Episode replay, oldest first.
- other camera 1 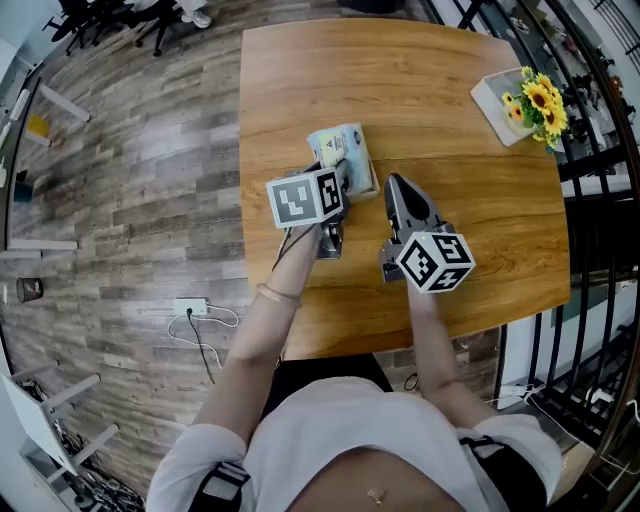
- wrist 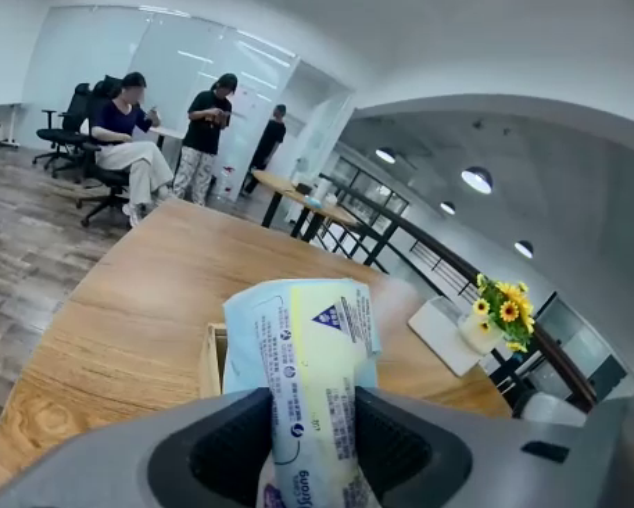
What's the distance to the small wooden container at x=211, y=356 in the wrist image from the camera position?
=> 0.13 m
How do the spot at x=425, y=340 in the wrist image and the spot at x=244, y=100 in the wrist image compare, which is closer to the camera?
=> The spot at x=425, y=340 in the wrist image
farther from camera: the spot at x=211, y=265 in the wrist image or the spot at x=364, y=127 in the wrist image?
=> The spot at x=364, y=127 in the wrist image
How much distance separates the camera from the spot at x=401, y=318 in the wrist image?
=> 0.56 m
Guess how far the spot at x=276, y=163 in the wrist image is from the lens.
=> 4.24 m
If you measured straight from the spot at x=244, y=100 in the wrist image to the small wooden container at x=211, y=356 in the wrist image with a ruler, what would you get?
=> 3.45 m
